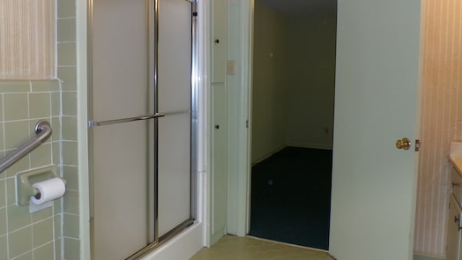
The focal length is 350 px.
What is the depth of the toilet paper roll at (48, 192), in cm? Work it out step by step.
Edge pixels: (31, 198), (65, 187)
Real size ≈ 15.1 cm
Size in pixels = sqrt((65 - 31)^2 + (198 - 187)^2) = 36 px
Depth = focal length * real size / size in pixels = 350 * 15.1 / 36 = 146.8 cm
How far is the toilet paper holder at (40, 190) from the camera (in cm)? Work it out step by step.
Edge pixels: (16, 185), (65, 185)
Real size ≈ 20.2 cm
Size in pixels = 65 - 16 = 49 px
Depth = focal length * real size / size in pixels = 350 * 20.2 / 49 = 144.3 cm
